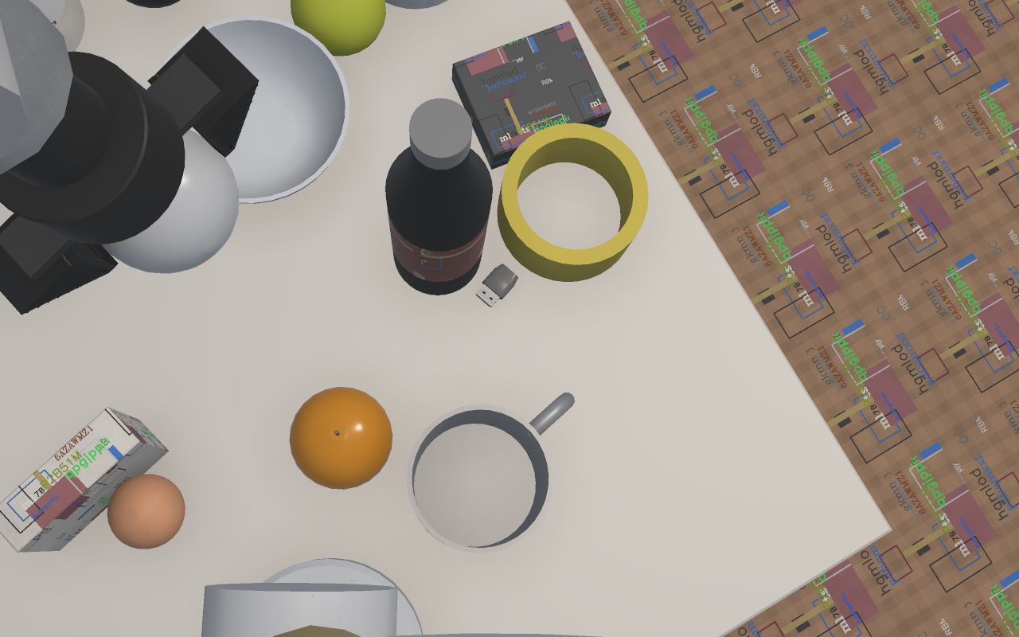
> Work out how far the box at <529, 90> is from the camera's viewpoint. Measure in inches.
29.1 in
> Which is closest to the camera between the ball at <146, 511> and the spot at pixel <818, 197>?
the ball at <146, 511>
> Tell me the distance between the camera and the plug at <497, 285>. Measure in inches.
28.8 in
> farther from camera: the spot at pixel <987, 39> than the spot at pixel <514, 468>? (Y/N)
Y
